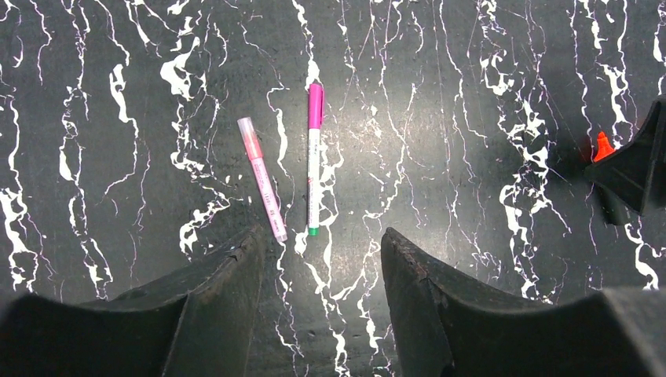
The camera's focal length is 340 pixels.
Along the approach direction, how far is the pink-purple pen seen at (x=253, y=149) past the fingertips?
14.7 centimetres.
how far is the pink-purple pen seen at (x=253, y=149) off the gripper centerline, left or right?
Left: 6.5 centimetres.
